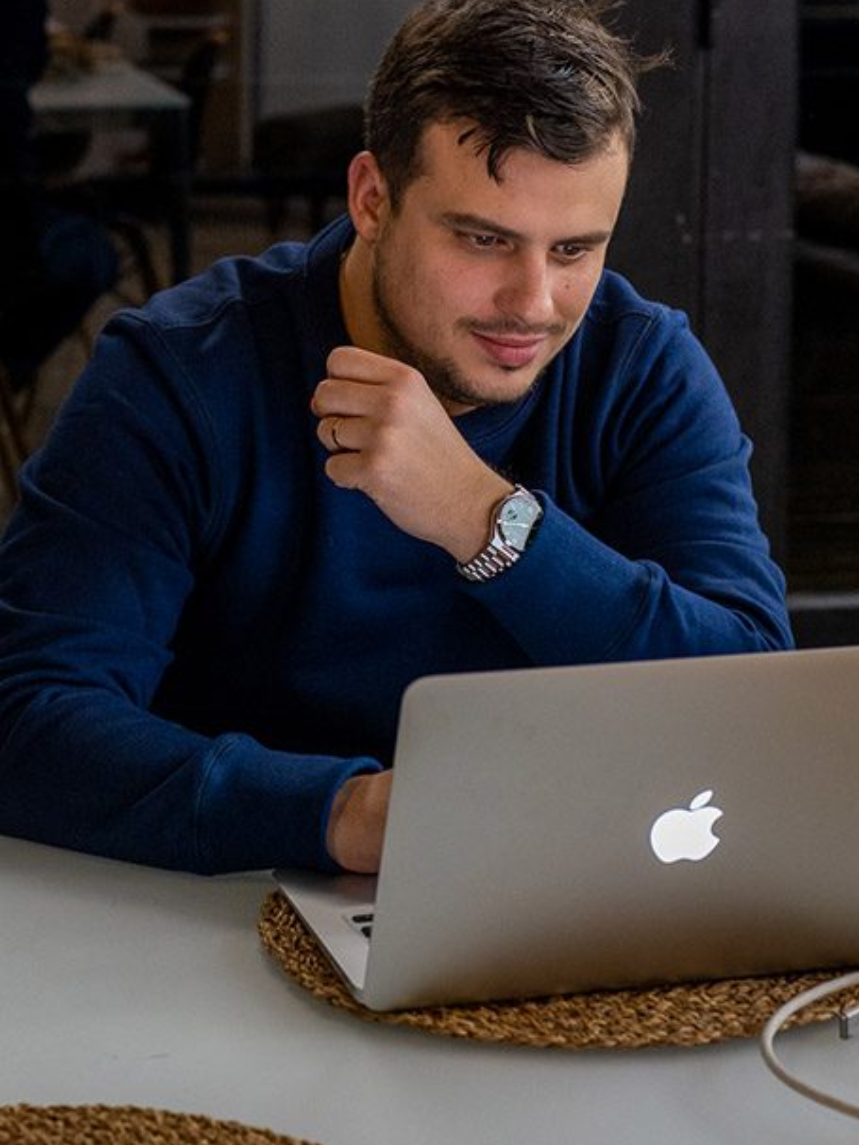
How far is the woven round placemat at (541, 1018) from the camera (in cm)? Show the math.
Edge pixels: (263, 948), (764, 1025)
Physical size ≈ 24.9 cm
Size in pixels = √((764 - 263)² + (1025 - 948)²) = 507 px
Focal length ≈ 2590 px
Distance = focal length × physical size / size in pixels = 2590 × 24.9 / 507 = 127.2 cm
